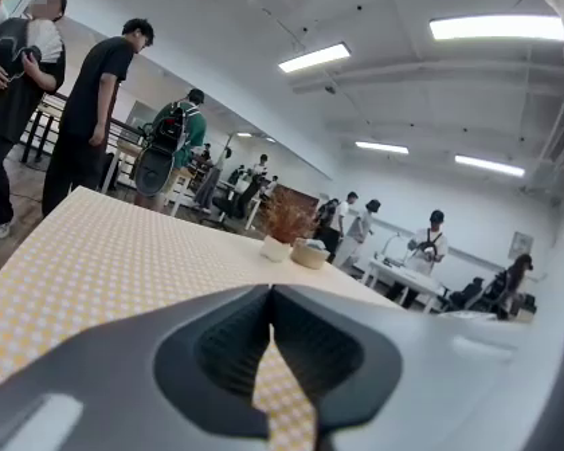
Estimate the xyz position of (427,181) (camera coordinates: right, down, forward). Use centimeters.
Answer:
(346.7, -89.3, 421.7)

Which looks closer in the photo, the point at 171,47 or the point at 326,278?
the point at 326,278

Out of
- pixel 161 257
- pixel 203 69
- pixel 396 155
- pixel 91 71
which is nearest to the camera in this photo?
pixel 161 257

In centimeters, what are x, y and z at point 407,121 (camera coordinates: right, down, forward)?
(251.0, -191.5, 330.1)

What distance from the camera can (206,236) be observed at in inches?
27.34

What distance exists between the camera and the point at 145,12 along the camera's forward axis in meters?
1.60

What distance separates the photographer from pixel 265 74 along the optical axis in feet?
10.78

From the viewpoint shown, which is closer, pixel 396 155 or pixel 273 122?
pixel 273 122

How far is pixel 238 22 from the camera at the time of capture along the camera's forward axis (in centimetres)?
235.9

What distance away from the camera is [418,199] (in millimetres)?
4323

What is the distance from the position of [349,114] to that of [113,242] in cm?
475.4

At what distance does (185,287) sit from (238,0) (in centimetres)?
390.9

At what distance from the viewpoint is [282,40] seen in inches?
100.93

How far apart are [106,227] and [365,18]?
3319 millimetres

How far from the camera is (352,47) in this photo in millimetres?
2250

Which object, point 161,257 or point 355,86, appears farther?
point 355,86

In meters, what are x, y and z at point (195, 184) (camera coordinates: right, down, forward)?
(-1.989, -0.899, 4.319)

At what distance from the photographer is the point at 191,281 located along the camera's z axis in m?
0.40

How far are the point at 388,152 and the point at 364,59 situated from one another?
2721mm

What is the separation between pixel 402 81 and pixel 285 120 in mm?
2499

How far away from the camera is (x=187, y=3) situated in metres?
1.83

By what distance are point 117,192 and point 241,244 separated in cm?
258.9

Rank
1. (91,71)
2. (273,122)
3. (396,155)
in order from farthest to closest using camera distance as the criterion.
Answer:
1. (396,155)
2. (273,122)
3. (91,71)
